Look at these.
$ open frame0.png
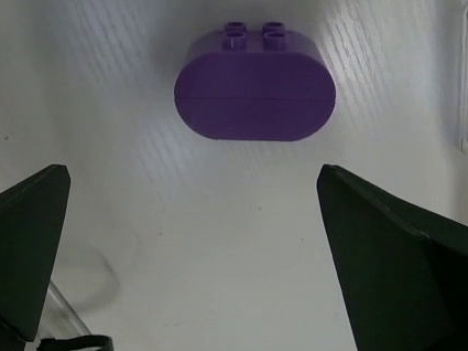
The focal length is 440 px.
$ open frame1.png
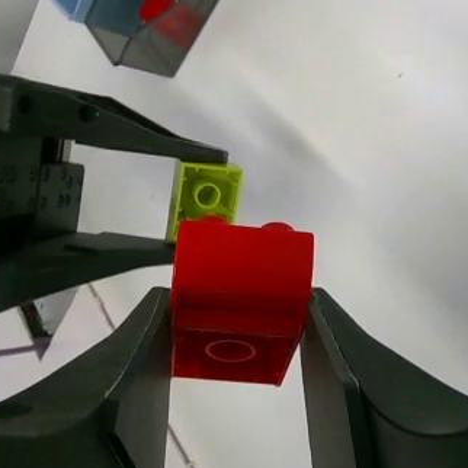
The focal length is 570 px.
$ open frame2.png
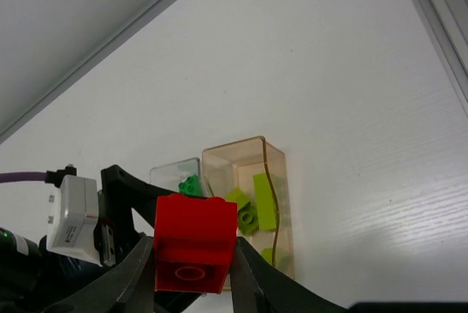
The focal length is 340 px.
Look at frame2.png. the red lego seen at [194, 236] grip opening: 32 millimeters
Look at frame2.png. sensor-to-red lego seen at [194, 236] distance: 129 millimeters
